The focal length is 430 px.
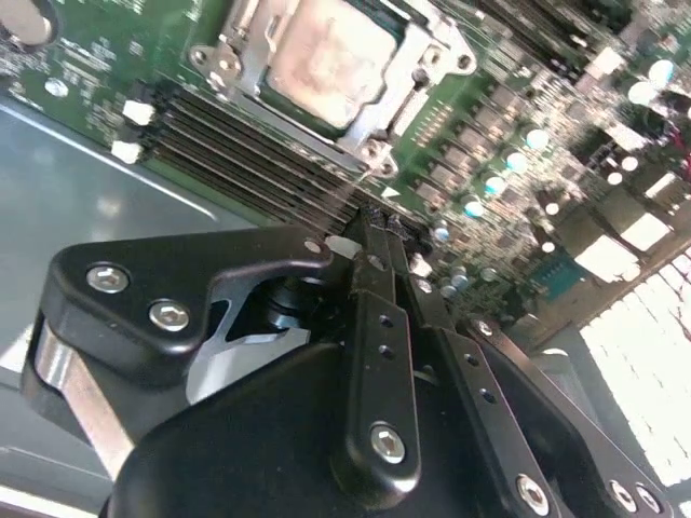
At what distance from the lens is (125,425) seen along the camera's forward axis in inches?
2.40

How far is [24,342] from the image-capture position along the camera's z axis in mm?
287

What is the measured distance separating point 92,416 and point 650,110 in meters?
0.220

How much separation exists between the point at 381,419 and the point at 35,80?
0.706 ft

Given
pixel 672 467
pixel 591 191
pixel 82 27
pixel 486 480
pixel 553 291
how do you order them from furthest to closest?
pixel 553 291 → pixel 591 191 → pixel 82 27 → pixel 672 467 → pixel 486 480

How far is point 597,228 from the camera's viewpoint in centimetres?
19.2

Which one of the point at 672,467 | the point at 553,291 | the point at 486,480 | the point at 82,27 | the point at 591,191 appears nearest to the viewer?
the point at 486,480

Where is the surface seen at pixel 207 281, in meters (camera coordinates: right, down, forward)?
(-0.025, 0.005, 0.081)

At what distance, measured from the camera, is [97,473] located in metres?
0.257

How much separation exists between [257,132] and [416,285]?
11.3cm

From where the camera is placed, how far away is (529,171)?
0.199 meters

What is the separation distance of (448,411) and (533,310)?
16.4 centimetres

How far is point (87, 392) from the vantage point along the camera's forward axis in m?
0.066

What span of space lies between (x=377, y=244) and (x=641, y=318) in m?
0.131

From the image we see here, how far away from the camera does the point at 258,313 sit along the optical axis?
107mm

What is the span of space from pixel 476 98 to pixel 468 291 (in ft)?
0.352

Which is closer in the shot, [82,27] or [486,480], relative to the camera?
[486,480]

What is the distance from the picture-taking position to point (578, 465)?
8.3 centimetres

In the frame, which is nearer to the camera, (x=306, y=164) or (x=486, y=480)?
(x=486, y=480)

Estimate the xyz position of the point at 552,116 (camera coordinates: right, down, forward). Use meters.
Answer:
(0.091, -0.061, 0.184)

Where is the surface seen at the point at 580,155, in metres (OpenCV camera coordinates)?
(0.107, -0.046, 0.192)

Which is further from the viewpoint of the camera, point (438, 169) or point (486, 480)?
point (438, 169)

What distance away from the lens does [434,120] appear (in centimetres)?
18.8
